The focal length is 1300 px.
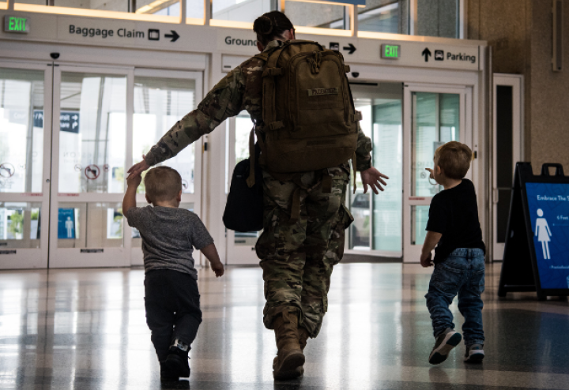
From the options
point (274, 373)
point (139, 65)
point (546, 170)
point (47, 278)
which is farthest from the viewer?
point (139, 65)

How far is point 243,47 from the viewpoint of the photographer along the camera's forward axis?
17.0 metres

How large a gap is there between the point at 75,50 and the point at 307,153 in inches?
450

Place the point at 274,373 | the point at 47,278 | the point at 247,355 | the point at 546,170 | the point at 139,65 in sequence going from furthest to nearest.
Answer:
the point at 139,65
the point at 47,278
the point at 546,170
the point at 247,355
the point at 274,373

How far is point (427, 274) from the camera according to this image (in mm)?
14914

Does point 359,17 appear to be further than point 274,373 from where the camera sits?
Yes

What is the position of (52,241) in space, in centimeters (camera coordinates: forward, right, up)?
(1594, -284, -57)

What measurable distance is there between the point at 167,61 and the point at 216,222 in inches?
84.9

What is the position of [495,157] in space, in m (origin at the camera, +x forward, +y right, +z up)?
(19.27, 3.13, 0.56)

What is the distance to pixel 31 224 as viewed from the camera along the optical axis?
1586 centimetres

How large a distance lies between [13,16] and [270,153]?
35.2 feet

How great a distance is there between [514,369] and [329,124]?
147cm

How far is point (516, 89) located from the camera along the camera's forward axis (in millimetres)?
19391

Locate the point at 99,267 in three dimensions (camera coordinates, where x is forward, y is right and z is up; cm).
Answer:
(1620, -231, -90)

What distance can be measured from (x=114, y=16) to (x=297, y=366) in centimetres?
1188

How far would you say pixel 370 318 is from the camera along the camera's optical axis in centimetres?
850

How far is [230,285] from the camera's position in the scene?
40.2ft

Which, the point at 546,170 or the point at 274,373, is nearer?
the point at 274,373

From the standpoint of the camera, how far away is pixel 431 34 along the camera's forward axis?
63.5 feet

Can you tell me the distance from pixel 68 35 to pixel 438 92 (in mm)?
5937

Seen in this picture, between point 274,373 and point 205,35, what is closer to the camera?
point 274,373

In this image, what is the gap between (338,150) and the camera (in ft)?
16.6

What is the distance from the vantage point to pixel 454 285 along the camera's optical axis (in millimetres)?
6055
